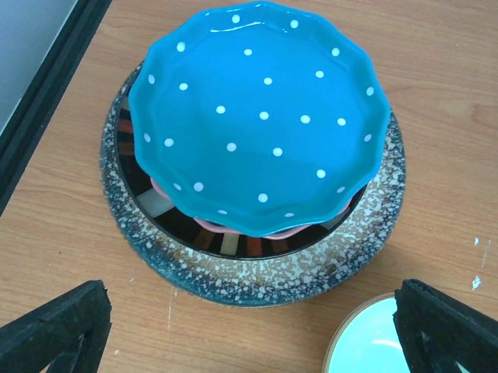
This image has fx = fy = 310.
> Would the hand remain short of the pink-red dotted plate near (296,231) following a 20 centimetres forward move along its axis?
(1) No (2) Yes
(1) No
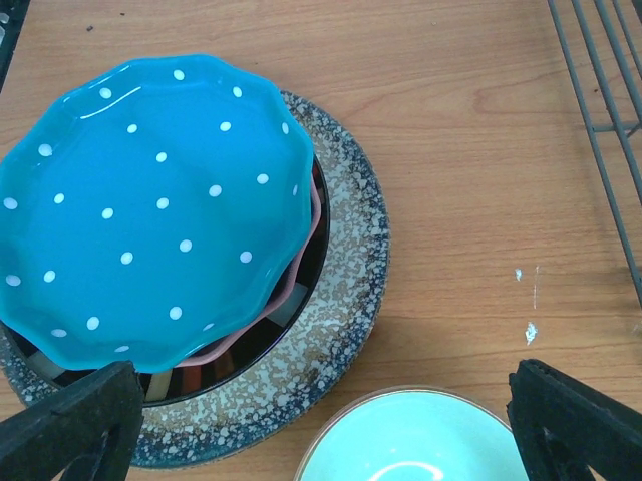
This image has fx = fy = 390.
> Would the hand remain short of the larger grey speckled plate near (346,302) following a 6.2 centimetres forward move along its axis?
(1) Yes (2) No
(1) Yes
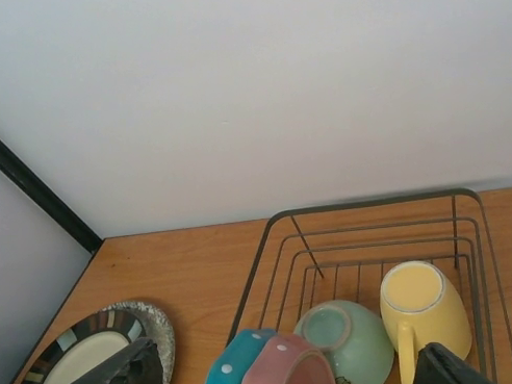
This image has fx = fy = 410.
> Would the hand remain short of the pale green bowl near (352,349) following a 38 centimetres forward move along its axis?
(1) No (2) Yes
(1) No
